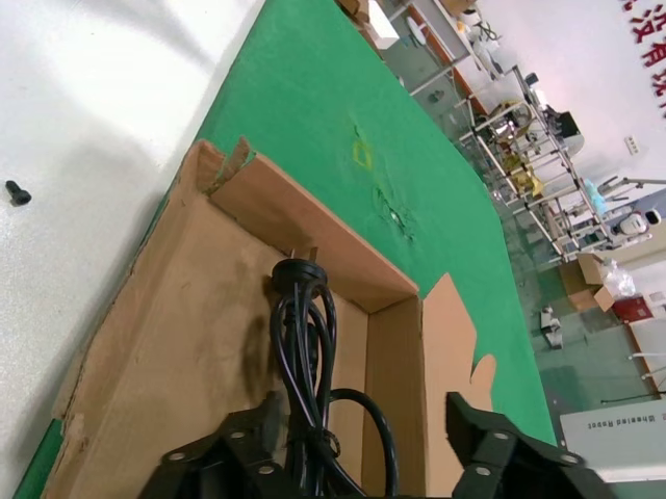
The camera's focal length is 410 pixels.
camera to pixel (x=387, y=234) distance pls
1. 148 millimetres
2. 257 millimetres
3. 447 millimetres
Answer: 3
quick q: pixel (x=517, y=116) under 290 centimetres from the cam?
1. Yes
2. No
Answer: 2
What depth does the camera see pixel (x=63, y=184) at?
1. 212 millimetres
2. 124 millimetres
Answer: 1
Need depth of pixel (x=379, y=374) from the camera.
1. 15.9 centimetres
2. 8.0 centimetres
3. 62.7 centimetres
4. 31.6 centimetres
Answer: 4
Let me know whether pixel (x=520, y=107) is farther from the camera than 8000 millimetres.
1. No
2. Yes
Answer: 1
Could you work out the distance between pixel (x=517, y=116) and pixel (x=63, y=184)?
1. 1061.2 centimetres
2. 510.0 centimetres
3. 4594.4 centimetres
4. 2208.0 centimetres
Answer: 2
